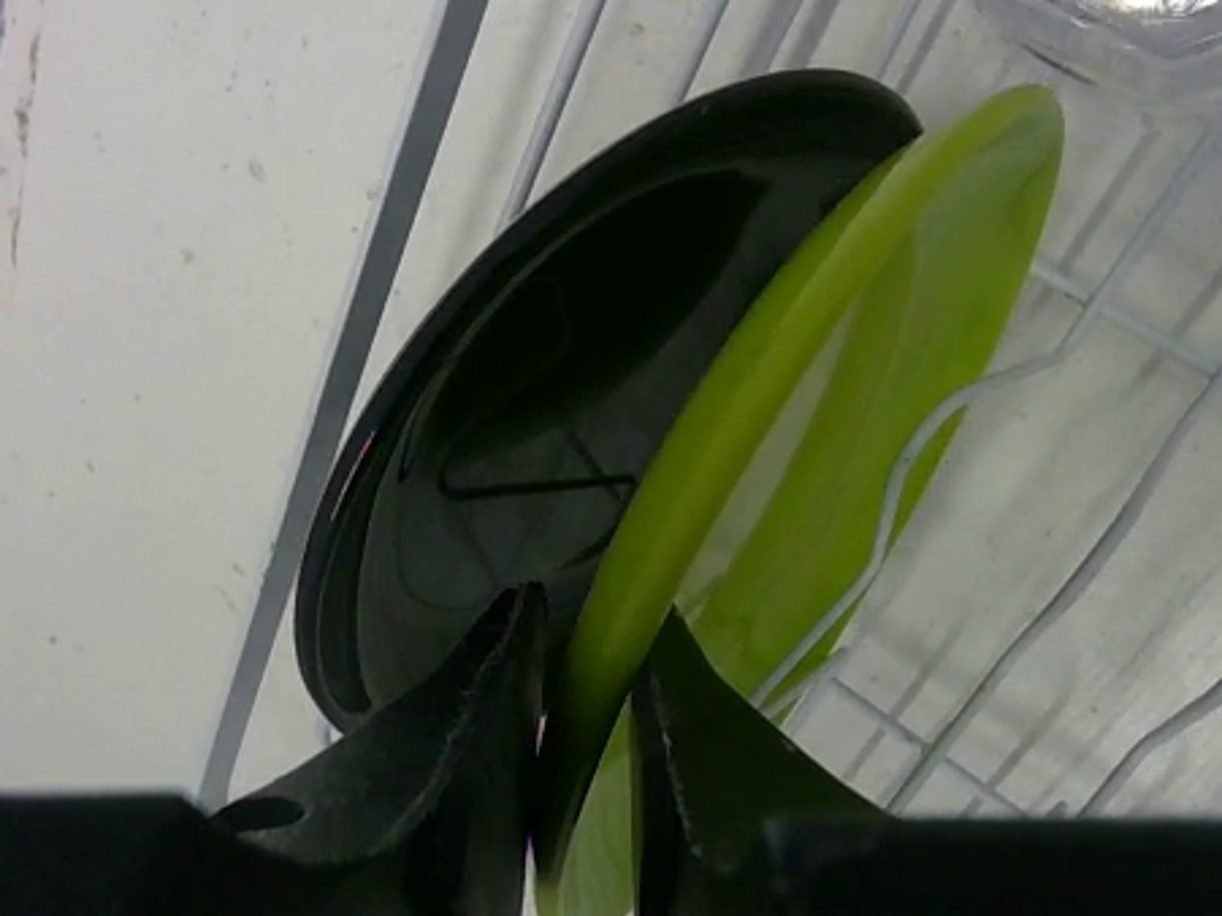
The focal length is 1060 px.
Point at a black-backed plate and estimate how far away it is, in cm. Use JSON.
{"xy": [497, 453], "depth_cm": 17.5}
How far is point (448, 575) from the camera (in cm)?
18.3
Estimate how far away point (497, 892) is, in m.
0.090
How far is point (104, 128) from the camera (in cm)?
34.5
